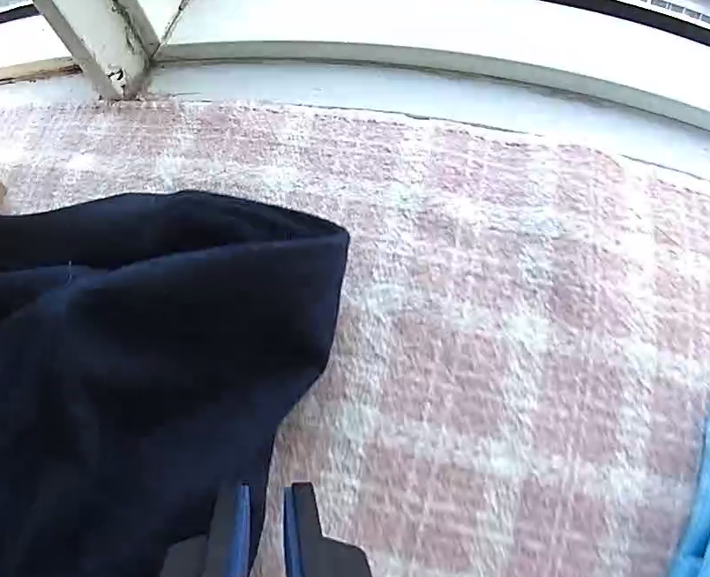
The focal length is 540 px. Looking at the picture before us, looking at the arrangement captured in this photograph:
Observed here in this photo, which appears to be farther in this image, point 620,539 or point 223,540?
point 620,539

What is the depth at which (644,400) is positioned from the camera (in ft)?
0.67

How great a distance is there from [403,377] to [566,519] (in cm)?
8.9

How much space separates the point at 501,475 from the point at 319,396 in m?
0.08

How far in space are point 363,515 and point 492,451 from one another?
5.7 centimetres

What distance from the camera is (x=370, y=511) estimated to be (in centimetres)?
19.8

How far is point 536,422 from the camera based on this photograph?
0.20 m

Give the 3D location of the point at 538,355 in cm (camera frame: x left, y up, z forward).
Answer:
(-7.7, -2.6, 21.5)

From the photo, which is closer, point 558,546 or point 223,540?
point 223,540

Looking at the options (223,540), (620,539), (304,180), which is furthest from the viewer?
(304,180)

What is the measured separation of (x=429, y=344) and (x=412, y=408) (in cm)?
2.8

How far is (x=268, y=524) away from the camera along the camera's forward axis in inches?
7.89

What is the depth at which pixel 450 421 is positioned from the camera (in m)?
0.21

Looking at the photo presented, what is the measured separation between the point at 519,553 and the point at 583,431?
0.06 m

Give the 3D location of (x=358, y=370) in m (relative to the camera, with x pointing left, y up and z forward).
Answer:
(-0.002, -0.033, 0.222)

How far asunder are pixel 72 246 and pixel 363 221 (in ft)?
0.46

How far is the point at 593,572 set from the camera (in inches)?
7.01

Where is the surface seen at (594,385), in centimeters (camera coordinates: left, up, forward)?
(-10.1, -3.7, 20.8)

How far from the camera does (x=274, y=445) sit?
0.21 meters

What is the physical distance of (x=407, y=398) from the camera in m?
0.21

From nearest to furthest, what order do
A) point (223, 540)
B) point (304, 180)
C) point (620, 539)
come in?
point (223, 540), point (620, 539), point (304, 180)

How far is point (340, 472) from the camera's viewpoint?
206mm

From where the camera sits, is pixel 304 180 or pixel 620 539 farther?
pixel 304 180
